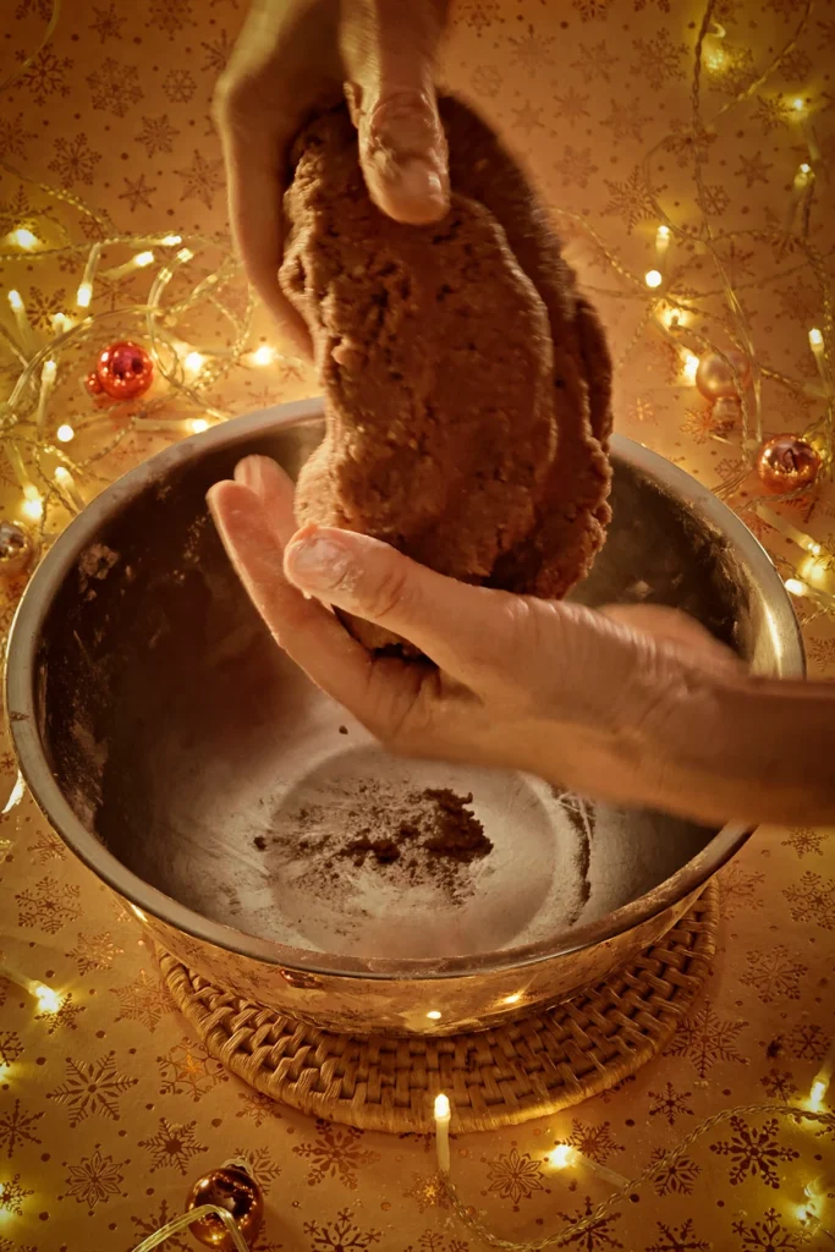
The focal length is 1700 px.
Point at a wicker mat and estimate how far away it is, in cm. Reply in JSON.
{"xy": [462, 1059], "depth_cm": 63.5}
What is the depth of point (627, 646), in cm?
55.9
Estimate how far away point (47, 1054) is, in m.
0.656
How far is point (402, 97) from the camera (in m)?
0.518
